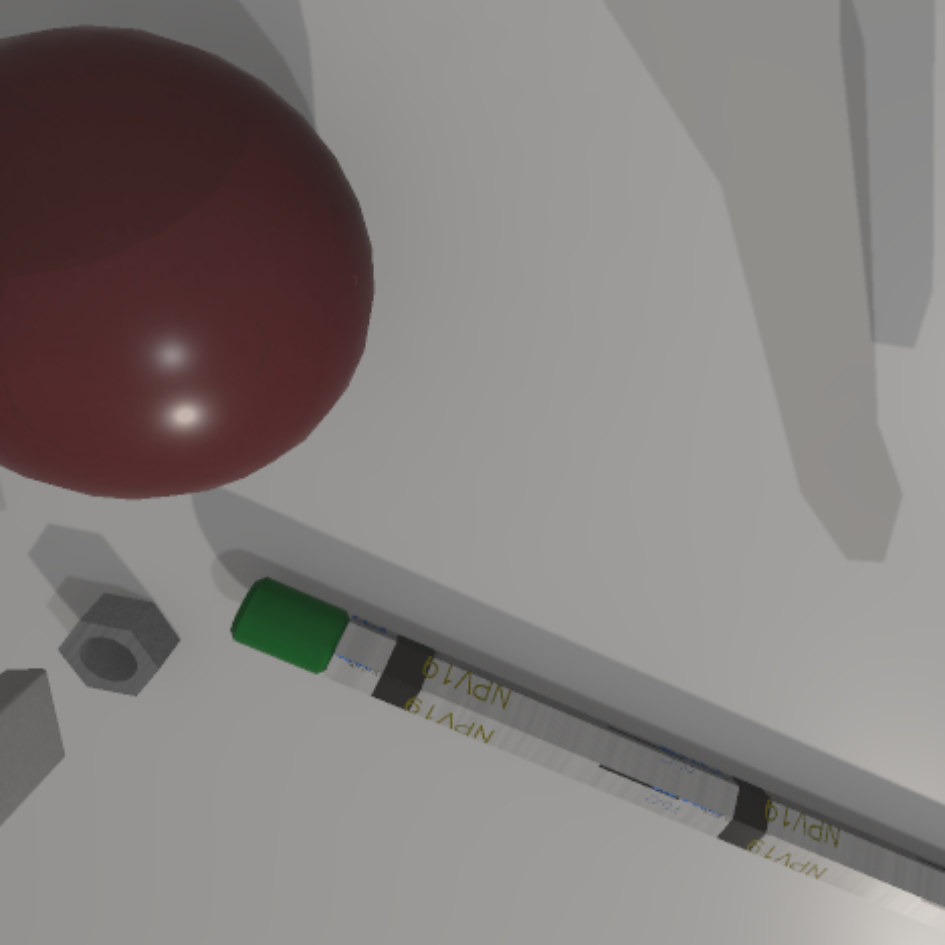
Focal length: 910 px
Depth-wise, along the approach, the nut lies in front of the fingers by 0.03 metres.
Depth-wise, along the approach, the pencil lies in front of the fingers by 0.02 metres.
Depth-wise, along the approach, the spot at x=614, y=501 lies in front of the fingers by 0.02 metres.
